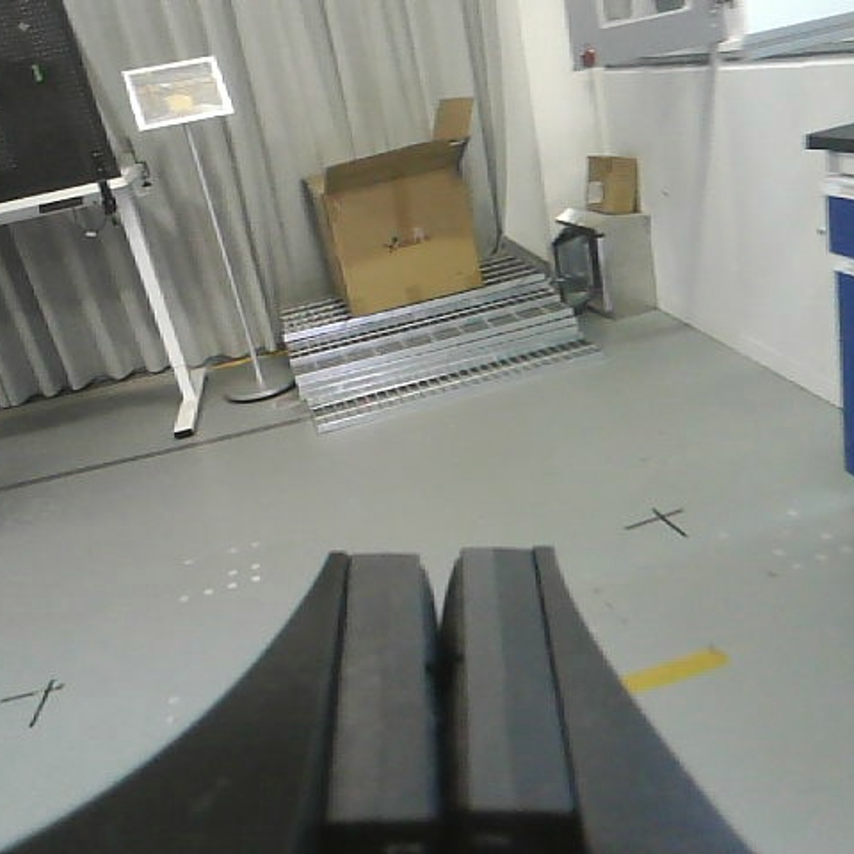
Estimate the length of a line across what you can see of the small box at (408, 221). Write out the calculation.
True size ≈ 53.1 cm
Edge pixels: (391, 151), (427, 298)
Size in the image = √((427 − 391)² + (298 − 151)²) = 151 px
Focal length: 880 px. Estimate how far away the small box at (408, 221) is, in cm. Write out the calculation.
Distance from the camera = focal length × true size / size in the image = 880 × 53.1 / 151 = 309.5 cm
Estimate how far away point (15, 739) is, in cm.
159.9
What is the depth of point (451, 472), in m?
2.288
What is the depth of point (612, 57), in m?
2.366
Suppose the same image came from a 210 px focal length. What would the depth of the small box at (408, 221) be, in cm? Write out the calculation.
Distance from the camera = focal length × true size / size in the image = 210 × 53.1 / 151 = 73.8 cm
